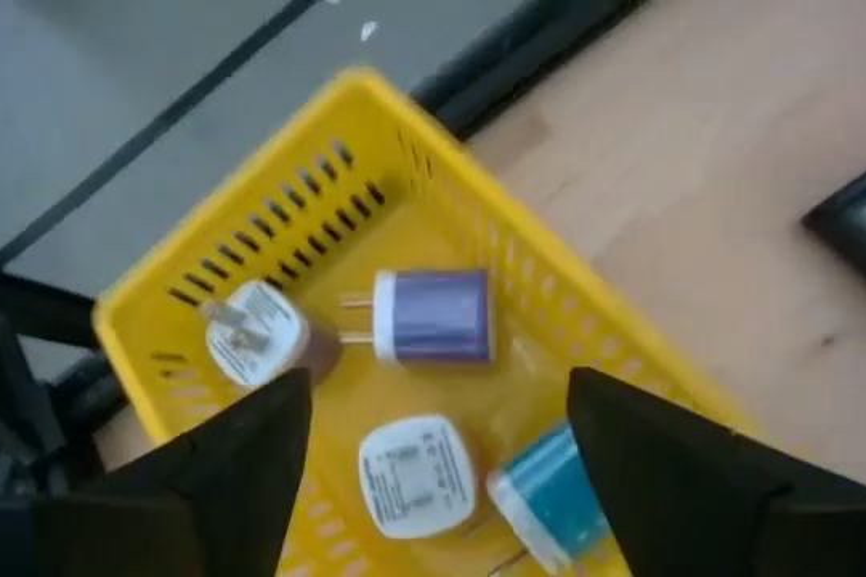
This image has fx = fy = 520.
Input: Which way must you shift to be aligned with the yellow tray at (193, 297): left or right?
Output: left
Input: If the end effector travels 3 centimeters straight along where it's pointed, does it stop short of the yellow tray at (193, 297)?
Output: yes
